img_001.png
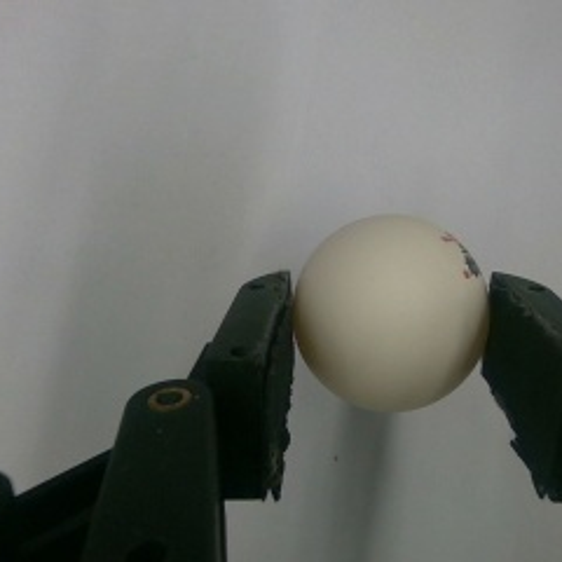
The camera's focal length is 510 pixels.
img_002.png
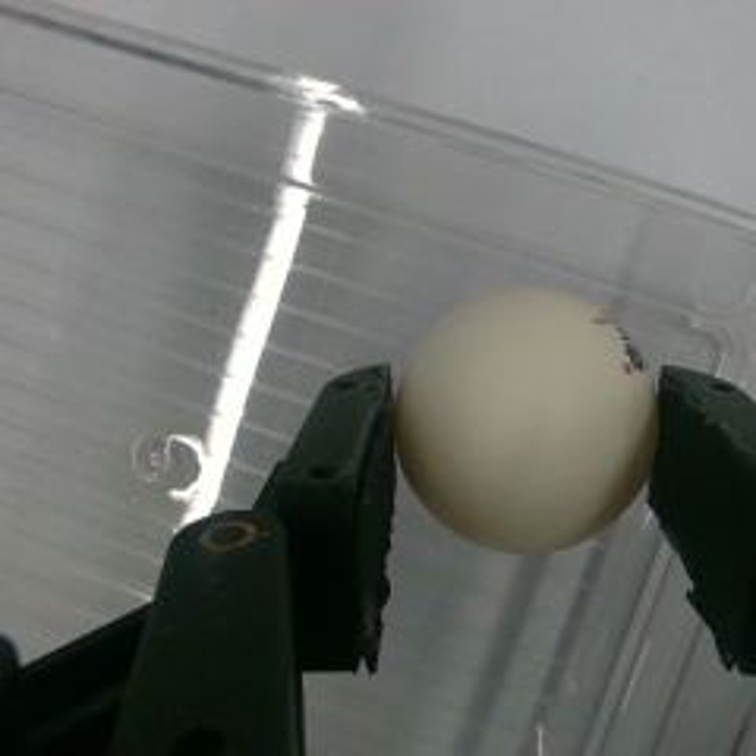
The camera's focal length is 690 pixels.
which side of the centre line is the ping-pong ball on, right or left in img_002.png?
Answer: right
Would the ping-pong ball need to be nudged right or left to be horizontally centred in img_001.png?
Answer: left
